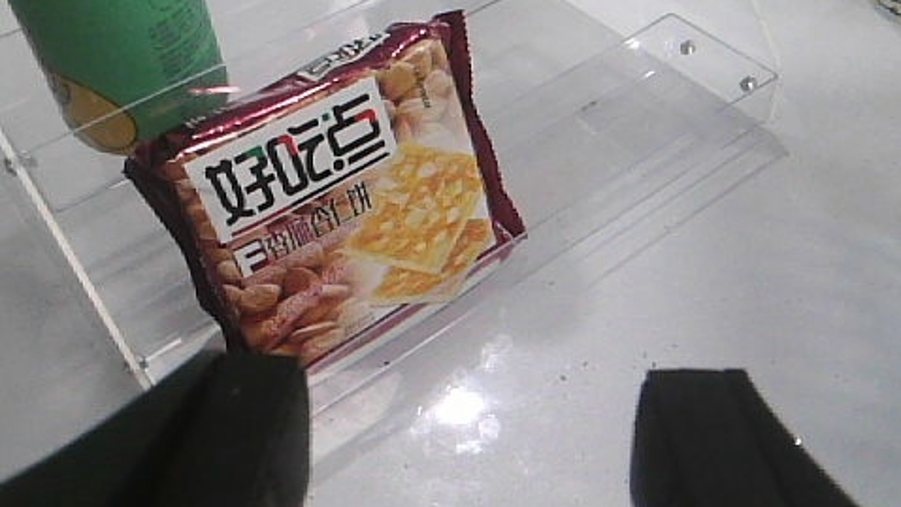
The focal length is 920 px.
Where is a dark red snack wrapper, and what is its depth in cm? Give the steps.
Location: (334, 204)
Edges: (193, 275), (485, 130)
Span in the image = √((485 − 193)² + (275 − 130)²) = 326 px
Real span ≈ 13.5 cm
Depth = focal length × real span / span in the image = 920 × 13.5 / 326 = 38.1 cm
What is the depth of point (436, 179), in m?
0.384
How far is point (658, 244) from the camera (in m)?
0.455
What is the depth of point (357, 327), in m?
0.385
